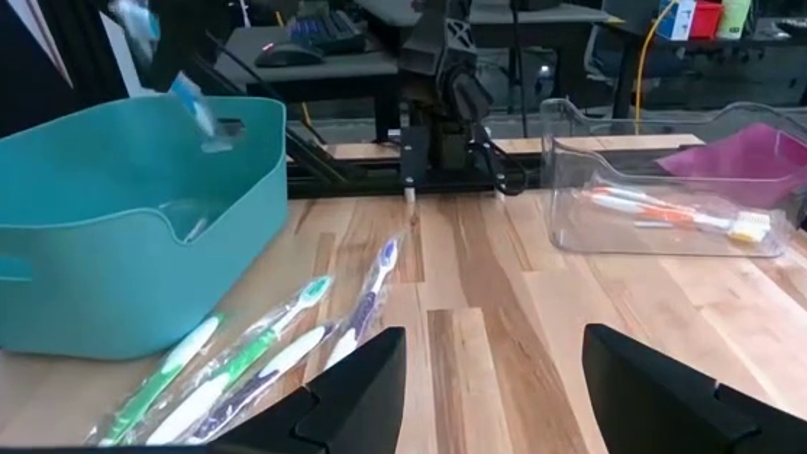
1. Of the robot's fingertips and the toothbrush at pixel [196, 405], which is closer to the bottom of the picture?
the toothbrush at pixel [196, 405]
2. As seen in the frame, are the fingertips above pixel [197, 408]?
yes
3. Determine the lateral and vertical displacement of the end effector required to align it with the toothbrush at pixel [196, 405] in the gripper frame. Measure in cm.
17 cm to the left, 13 cm down
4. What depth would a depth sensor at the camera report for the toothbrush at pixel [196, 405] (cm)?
29 cm
